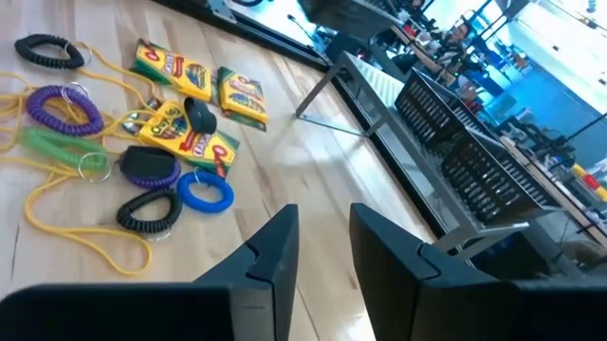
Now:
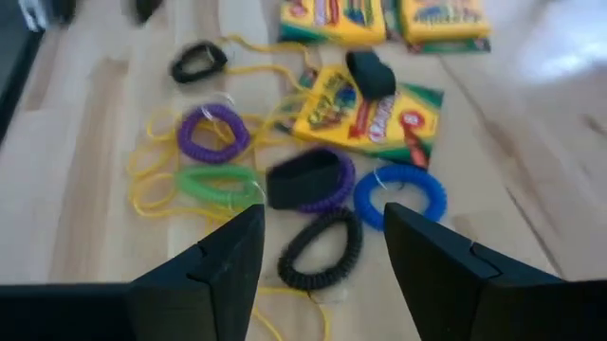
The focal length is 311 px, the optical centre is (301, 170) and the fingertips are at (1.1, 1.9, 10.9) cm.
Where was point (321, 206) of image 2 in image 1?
[156, 183]
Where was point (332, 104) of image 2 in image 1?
[170, 125]
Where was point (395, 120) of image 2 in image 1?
[210, 148]
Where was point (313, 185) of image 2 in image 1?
[158, 165]
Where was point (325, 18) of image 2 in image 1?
[172, 70]
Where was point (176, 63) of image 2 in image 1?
[29, 45]
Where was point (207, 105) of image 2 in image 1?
[65, 88]
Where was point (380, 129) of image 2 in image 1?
[200, 150]
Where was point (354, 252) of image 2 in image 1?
[174, 216]
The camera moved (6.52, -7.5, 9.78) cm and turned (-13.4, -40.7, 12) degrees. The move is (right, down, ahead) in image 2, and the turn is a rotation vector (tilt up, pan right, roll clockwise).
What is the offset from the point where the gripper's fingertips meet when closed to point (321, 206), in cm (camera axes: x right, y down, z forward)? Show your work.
Same point in image 1: (156, 183)
Lens distortion: small
With the camera's turn undone = (156, 183) rotated by (13.4, 40.7, -12) degrees = (385, 114)
Shift in y = 114 - 206 = -92 px
Pixels from centre = 114 - 170 = -56 px
Depth = (focal length · move down - pixels from centre · move ahead) / shift = (311 · (-7.5) - (-56) · 9.78) / (-92) = (-2332.5 - (-547.68)) / (-92) = -1784.82 / (-92) = 19.4 cm
Right of the camera = (x - centre x) · depth / focal length = (321 - 301) · 19.4 / 311 = 1.2 cm
Down from the camera = (y - centre y) · depth / focal length = (206 - 170) · 19.4 / 311 = 2.2 cm
Offset = (right, down, depth) - fingertips = (1.2, 2.2, 19.4) - (1.1, 1.9, 10.9) = (0.1, 0.3, 8.5) cm
Between the fingers? no
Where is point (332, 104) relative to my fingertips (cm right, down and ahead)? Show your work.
Same point in image 1: (170, 125)
Lens distortion: small
With the camera's turn undone = (170, 125) rotated by (13.4, 40.7, -12) degrees = (385, 53)
Shift in x = 385 - 332 = 53 px
Pixels from centre = 385 - 301 = 84 px
Depth = (focal length · move right - pixels from centre · move ahead) / shift = (311 · 6.52 - 84 · 9.78) / 53 = (2027.72 - 821.52) / 53 = 1206.2 / 53 = 22.8 cm
Right of the camera = (x - centre x) · depth / focal length = (332 - 301) · 22.8 / 311 = 2.3 cm
Down from the camera = (y - centre y) · depth / focal length = (104 - 170) · 22.8 / 311 = -4.8 cm
Offset = (right, down, depth) - fingertips = (2.3, -4.8, 22.8) - (1.1, 1.9, 10.9) = (1.2, -6.7, 11.9) cm
Between the fingers? no
